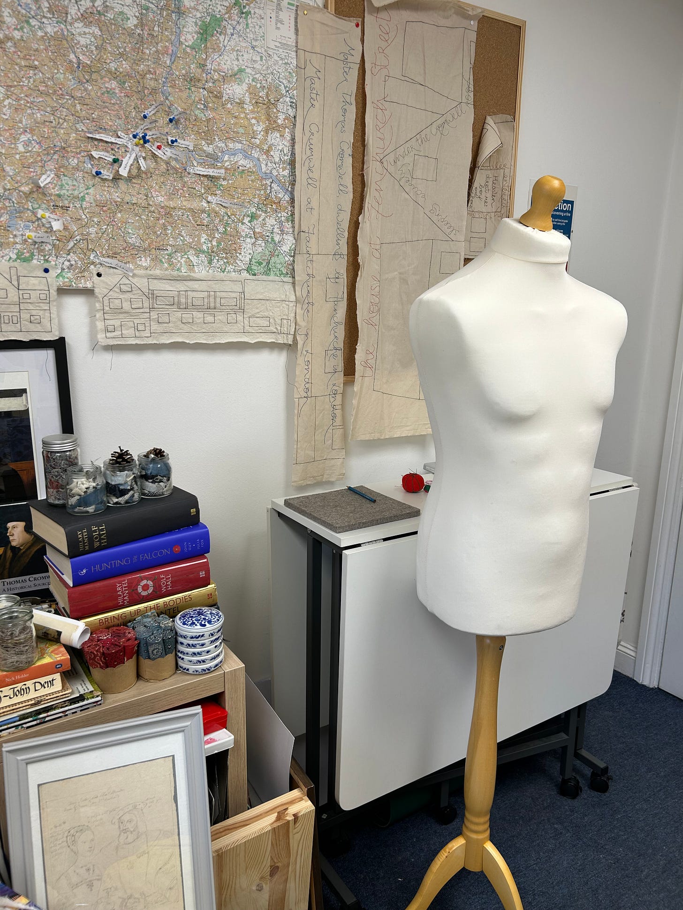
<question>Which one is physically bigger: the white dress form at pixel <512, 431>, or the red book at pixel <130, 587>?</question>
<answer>white dress form</answer>
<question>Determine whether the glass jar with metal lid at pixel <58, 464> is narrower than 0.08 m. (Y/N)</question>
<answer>Y.</answer>
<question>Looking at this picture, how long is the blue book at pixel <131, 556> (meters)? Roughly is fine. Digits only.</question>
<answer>0.2</answer>
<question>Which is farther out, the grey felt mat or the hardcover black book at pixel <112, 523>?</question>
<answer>grey felt mat</answer>
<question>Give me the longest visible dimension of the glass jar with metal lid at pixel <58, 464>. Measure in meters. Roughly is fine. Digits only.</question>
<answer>0.1</answer>
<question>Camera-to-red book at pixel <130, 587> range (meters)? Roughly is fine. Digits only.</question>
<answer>1.4</answer>
